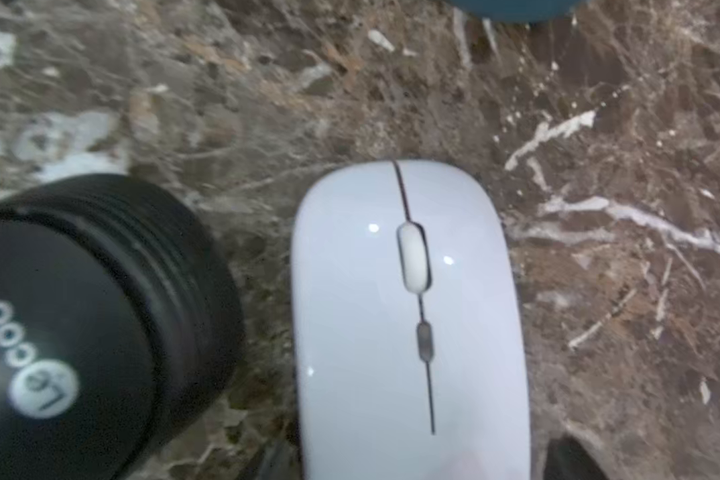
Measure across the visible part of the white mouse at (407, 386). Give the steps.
Physical size ≈ 5.6 cm
Opposite edges: (298, 394), (526, 379)
Size in pixels = √((526 − 298)² + (394 − 379)²) = 228 px
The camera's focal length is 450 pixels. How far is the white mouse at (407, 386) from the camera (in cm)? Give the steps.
Distance from the camera = focal length × physical size ÷ size in pixels = 450 × 5.6 ÷ 228 = 11.1 cm
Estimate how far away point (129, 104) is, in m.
0.110
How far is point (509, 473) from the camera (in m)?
0.112
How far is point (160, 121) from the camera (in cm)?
11.1
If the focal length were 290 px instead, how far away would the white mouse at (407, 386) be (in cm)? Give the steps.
Distance from the camera = focal length × physical size ÷ size in pixels = 290 × 5.6 ÷ 228 = 7.1 cm
